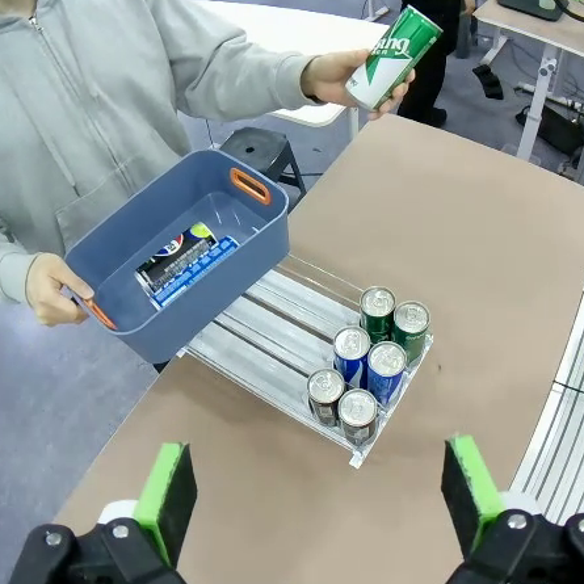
Q: In this photo, with respect to the blue bin seen at 214,189, does the green can seen at 412,318 appear left or right?
(1) left (2) right
A: (2)
Q: Is the blue can seen at 386,360 wider than 2.6 cm across?
(1) Yes (2) No
A: (1)
Q: On screen, relative to the blue bin seen at 214,189, is the blue can seen at 386,360 up or down?
(1) up (2) down
A: (2)
Q: vertically in the picture, does the green can seen at 412,318 go down or up to reach the blue bin seen at 214,189?
(1) down (2) up
A: (2)
Q: Which way along the image's horizontal axis does the blue bin seen at 214,189 need to go to meet the blue can seen at 386,360? Choose left or right.
(1) left (2) right
A: (2)
Q: Compared with 10 cm, is the green can seen at 412,318 wider?
(1) Yes (2) No
A: (2)
